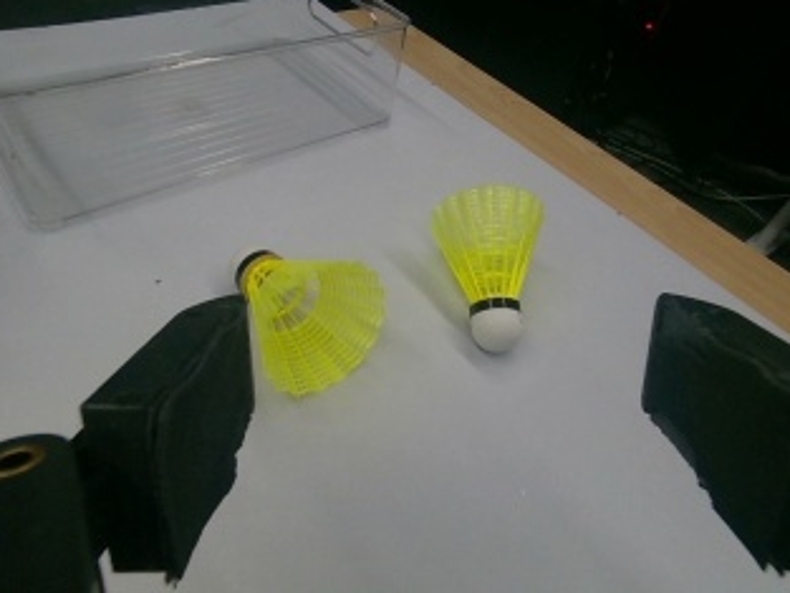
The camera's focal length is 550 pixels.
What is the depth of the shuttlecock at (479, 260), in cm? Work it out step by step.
True size ≈ 6.8 cm
Edges: (469, 314), (494, 185)
Apparent size = √((494 - 469)² + (314 - 185)²) = 131 px
Distance from the camera = focal length · true size / apparent size = 550 · 6.8 / 131 = 28.5 cm
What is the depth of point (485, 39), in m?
1.545
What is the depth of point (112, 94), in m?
0.268
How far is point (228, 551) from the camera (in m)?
0.204
